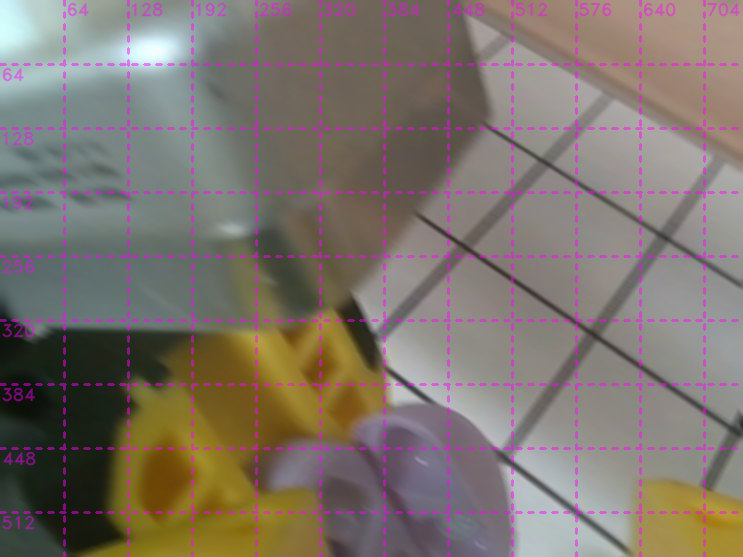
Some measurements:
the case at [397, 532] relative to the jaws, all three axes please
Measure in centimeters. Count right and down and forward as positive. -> [-1.4, 3.3, 2.9]
